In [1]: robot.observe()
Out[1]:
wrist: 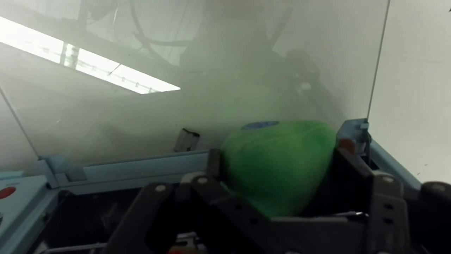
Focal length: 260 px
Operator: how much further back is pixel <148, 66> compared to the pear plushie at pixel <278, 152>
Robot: 56 mm behind.
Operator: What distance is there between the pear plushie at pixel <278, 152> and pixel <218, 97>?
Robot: Close to 89 mm.
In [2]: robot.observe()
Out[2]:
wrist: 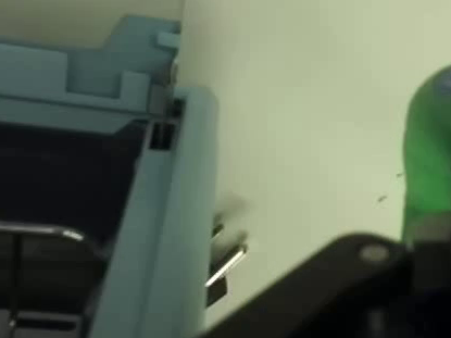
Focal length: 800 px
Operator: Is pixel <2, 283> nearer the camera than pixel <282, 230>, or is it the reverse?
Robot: Pixel <2, 283>, by the look of it.
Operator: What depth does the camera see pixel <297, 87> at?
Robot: It's 284 mm away.
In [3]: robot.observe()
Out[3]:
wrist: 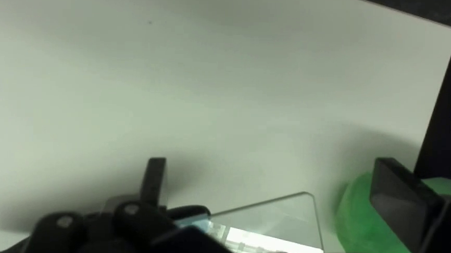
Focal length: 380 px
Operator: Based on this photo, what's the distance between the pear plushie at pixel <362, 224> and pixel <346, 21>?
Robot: About 117 mm.
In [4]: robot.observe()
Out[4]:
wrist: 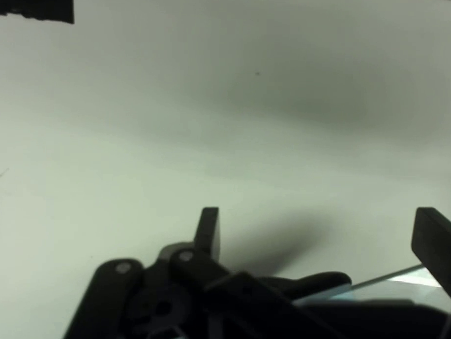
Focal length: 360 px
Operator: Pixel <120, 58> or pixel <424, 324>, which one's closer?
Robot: Looks like pixel <424, 324>.
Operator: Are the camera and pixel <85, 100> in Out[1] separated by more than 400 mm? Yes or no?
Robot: No
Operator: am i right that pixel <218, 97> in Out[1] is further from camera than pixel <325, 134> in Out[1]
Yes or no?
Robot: Yes
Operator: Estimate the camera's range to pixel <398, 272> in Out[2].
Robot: Somewhere near 115 mm.
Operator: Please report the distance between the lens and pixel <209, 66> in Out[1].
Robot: 208 mm.
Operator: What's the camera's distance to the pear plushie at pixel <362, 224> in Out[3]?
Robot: It's 227 mm away.
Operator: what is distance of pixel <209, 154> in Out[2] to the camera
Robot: Estimated at 228 mm.
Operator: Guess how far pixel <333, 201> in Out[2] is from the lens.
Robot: Close to 306 mm.
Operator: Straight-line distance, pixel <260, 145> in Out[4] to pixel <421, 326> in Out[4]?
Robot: About 121 mm apart.
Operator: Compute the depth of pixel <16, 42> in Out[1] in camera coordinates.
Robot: It's 194 mm away.
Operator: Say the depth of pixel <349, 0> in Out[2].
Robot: Roughly 268 mm.
